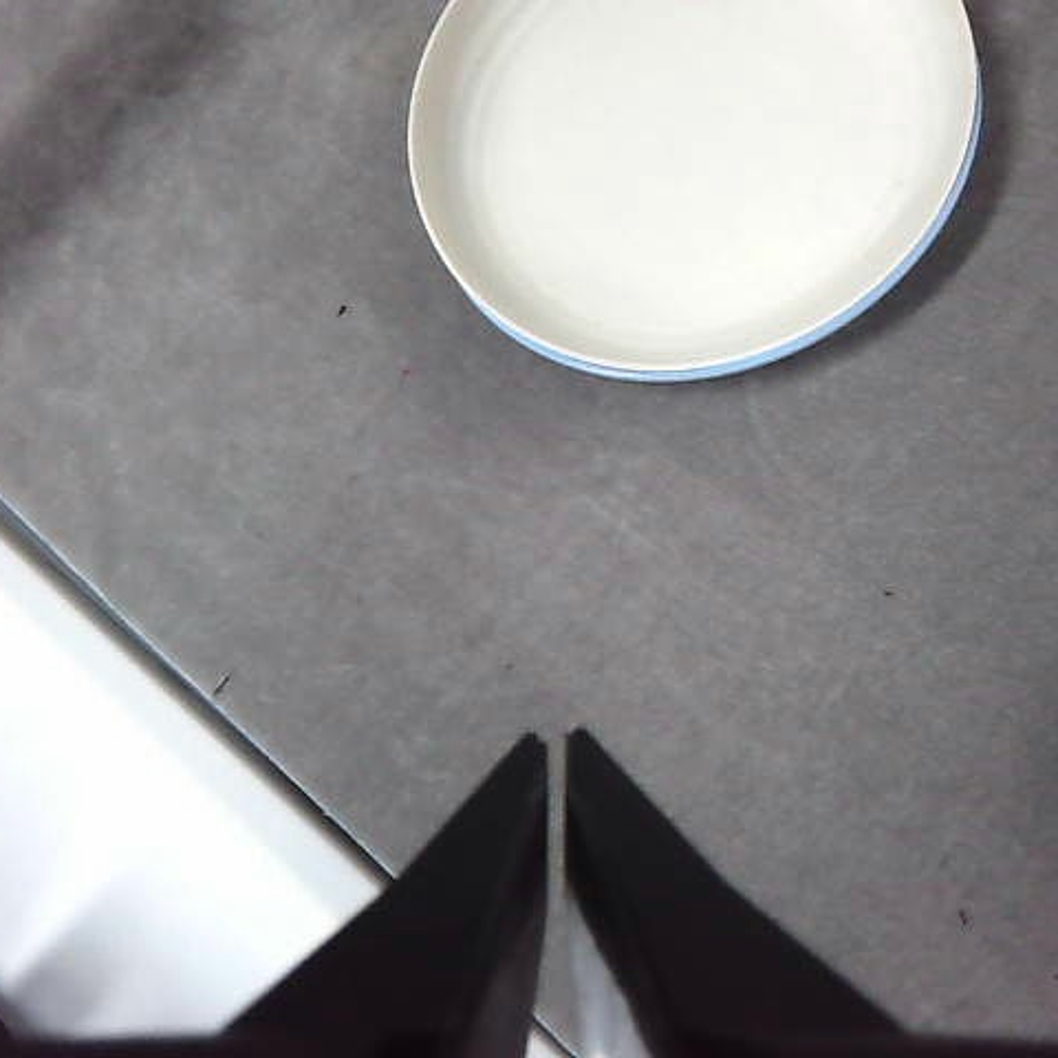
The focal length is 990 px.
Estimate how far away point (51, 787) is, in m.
0.383
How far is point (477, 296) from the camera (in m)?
0.362
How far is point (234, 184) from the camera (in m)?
0.440
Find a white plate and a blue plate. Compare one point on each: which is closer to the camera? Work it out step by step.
White plate: pixel (693, 168), depth: about 37.4 cm
Blue plate: pixel (944, 210), depth: about 32.5 cm
Comparison: 32.5 < 37.4
Answer: blue plate
